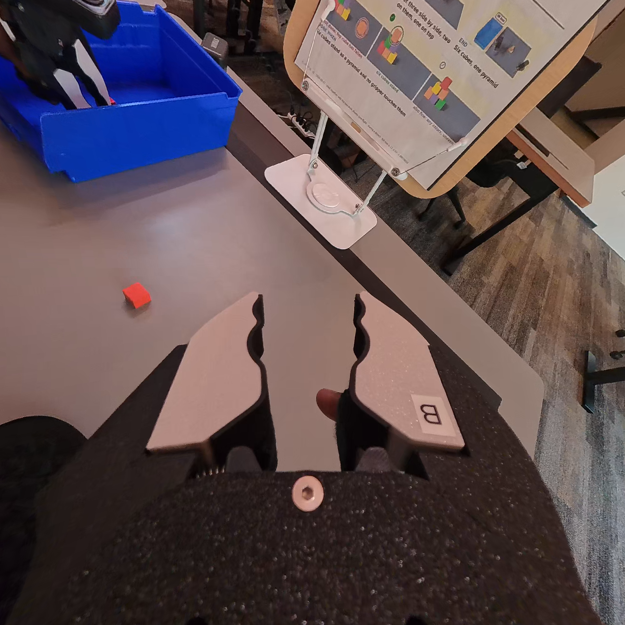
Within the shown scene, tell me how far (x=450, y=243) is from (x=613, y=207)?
9.725 feet

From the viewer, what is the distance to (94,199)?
365 mm

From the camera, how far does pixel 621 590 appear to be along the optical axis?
4.170 ft

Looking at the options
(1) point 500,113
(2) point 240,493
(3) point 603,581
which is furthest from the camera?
(3) point 603,581

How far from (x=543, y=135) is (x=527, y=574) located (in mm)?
1965

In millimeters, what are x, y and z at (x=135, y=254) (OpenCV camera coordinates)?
(-240, -79, 355)

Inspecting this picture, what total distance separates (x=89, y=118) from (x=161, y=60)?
0.992 feet

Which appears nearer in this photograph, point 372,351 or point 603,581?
point 372,351

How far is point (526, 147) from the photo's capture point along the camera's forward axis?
3.880ft

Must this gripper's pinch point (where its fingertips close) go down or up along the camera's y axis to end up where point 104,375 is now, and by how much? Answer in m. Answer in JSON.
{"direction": "down", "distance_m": 0.077}

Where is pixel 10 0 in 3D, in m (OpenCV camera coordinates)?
(-0.294, -0.304, 0.255)

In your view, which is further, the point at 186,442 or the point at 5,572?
the point at 5,572

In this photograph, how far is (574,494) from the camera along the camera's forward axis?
1.410 meters

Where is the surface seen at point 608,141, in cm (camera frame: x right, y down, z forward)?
(358.4, -206.9, 317.1)

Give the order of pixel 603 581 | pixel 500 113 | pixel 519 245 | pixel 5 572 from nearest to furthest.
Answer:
pixel 5 572 < pixel 500 113 < pixel 603 581 < pixel 519 245

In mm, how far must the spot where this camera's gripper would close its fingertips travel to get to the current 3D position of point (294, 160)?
529

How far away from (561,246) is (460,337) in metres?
3.331

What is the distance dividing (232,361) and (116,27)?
1.380ft

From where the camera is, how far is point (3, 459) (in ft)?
0.727

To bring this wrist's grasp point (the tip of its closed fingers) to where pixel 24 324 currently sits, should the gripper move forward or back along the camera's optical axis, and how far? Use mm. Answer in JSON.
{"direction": "forward", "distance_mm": 135}

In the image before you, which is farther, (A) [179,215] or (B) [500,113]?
(A) [179,215]

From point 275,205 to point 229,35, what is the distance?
100.67 inches

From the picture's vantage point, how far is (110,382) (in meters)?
0.287

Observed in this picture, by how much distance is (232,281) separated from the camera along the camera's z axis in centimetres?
39.4

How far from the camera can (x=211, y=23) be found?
2.036 m

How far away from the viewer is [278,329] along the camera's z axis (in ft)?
1.277

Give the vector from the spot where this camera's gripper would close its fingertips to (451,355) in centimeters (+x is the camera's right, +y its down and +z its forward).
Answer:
(26.9, 9.2, 36.0)
